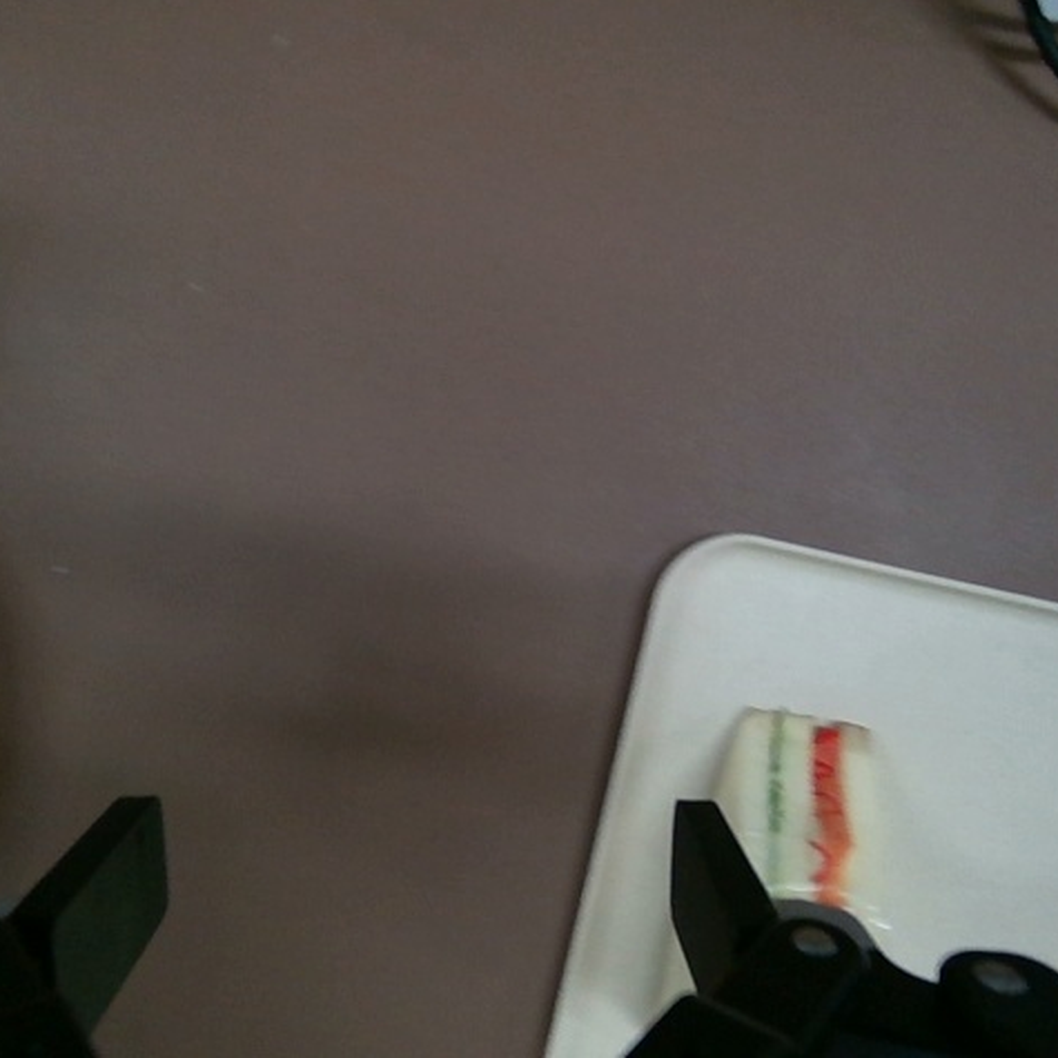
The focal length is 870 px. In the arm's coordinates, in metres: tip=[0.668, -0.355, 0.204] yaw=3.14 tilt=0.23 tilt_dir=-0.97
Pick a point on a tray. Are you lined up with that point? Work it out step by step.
Tray: at (1019, 725)
Spot straight below the gripper: (522, 670)
Error right in the picture ≈ 0.196 m
Error up in the picture ≈ -0.022 m
Picture right, in the arm's axes = (cos(yaw), sin(yaw)) = (cos(3.14), sin(3.14)) = (-1.000, 0.002)
Picture up, in the arm's axes = (-sin(yaw), cos(yaw)) = (-0.002, -1.000)
Move = error right × picture right + error up × picture up = 0.196 × (-1.000, 0.002) + (-0.022) × (-0.002, -1.000) = (-0.196, 0.022) m
Goal = tip + move = (0.668, -0.355) + (-0.196, 0.022) = (0.472, -0.333) m
Distance to move = √((-0.196)² + 0.022²) = 0.197 m
Lined up (within 0.02 m)? 0.197 ≥ 0.02, so no
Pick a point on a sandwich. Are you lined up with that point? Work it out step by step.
Sandwich: at (807, 802)
Spot straight below the gripper: (522, 670)
Error right in the picture ≈ 0.108 m
Error up in the picture ≈ -0.045 m
Picture right, in the arm's axes = (cos(yaw), sin(yaw)) = (cos(3.14), sin(3.14)) = (-1.000, 0.002)
Picture up, in the arm's axes = (-sin(yaw), cos(yaw)) = (-0.002, -1.000)
Move = error right × picture right + error up × picture up = 0.108 × (-1.000, 0.002) + (-0.045) × (-0.002, -1.000) = (-0.108, 0.045) m
Goal = tip + move = (0.668, -0.355) + (-0.108, 0.045) = (0.560, -0.310) m
Distance to move = √((-0.108)² + 0.045²) = 0.117 m
Lined up (within 0.02 m)? 0.117 ≥ 0.02, so no
